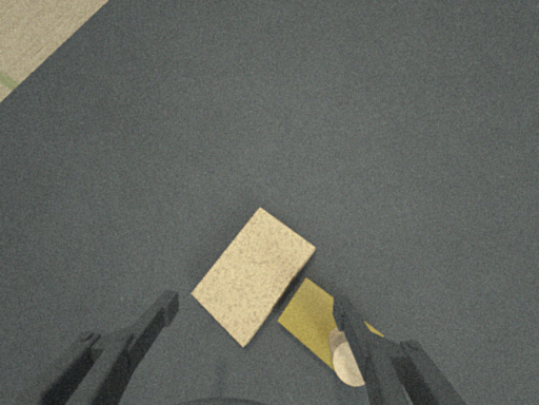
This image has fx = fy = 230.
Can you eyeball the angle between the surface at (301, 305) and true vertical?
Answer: around 90 degrees
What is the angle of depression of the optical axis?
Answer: around 68 degrees
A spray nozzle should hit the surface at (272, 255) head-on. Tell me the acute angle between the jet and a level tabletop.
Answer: around 90 degrees
